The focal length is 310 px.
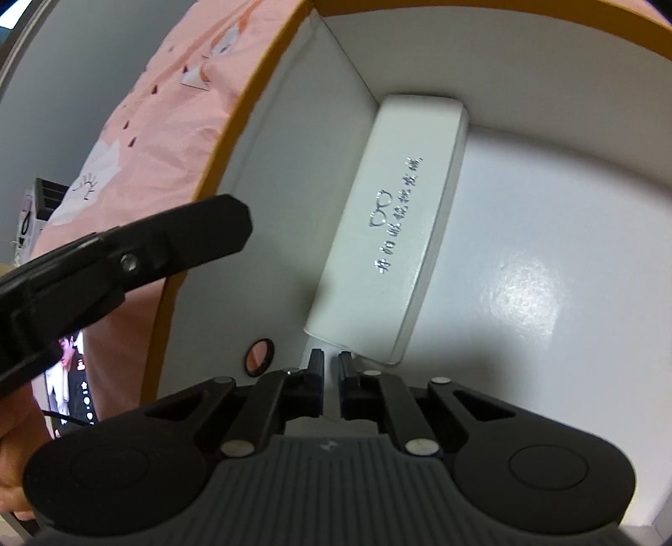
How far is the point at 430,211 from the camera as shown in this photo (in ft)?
0.48

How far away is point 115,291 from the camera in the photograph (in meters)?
0.06

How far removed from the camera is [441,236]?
15.5 centimetres

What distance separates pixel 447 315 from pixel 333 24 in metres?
0.16

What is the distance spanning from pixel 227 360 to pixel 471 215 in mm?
145

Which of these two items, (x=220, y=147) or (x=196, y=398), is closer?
(x=196, y=398)

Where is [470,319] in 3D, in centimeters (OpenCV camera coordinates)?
(7.4, 1.9, 15.4)

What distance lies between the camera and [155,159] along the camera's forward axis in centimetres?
20.1

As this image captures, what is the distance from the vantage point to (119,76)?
746 millimetres

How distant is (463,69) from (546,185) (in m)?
0.08

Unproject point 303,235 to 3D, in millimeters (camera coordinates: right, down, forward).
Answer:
(-13, -23, 151)

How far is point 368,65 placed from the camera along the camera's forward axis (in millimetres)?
141

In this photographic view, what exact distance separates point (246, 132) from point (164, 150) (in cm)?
14.2

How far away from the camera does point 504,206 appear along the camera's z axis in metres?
0.15

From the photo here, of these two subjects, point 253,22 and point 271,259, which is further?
point 253,22

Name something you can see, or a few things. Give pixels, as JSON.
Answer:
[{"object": "lit phone screen", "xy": [67, 387]}, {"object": "white glasses case", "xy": [403, 227]}]

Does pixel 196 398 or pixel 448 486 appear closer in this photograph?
pixel 448 486

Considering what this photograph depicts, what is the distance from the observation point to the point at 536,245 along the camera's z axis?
0.14 m
